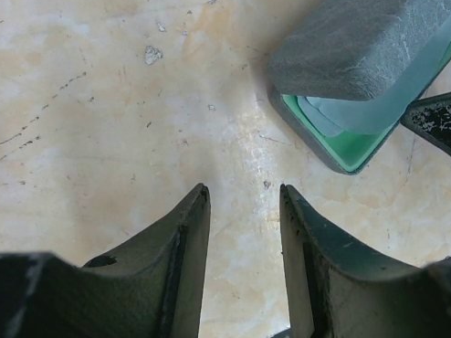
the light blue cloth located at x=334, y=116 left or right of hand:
Right
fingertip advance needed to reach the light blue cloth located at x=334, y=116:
6 cm
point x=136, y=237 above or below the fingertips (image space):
Below
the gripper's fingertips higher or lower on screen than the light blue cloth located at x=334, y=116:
Lower
